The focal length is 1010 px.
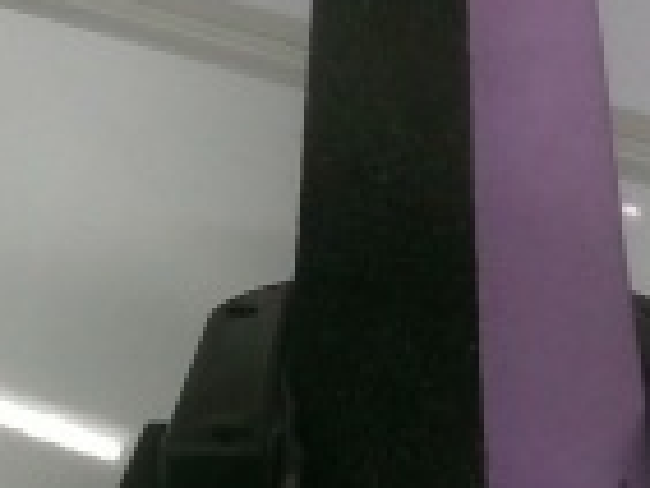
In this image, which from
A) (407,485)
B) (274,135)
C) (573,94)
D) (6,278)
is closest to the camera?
(407,485)

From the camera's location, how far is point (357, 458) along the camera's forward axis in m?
0.084

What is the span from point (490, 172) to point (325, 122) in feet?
0.059

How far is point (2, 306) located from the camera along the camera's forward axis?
16.9 cm

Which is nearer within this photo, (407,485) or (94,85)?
(407,485)

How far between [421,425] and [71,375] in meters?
0.093

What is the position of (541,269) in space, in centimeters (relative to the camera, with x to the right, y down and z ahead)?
(2.0, 0.2, 9.3)

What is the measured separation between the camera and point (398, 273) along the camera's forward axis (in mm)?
93

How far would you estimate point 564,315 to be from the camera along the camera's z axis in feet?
0.297

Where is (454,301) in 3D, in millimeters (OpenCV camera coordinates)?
(12, 5, 91)

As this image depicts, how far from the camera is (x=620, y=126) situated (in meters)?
0.206

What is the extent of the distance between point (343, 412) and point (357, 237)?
0.018 meters

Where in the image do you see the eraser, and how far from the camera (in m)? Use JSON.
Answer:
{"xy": [472, 227], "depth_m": 0.096}

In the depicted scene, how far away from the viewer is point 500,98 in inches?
4.21

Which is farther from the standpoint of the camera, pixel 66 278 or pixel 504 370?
pixel 66 278

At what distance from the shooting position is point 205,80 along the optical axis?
203 mm

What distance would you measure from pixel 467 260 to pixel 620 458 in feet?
0.075

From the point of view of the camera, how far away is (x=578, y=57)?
11.3cm
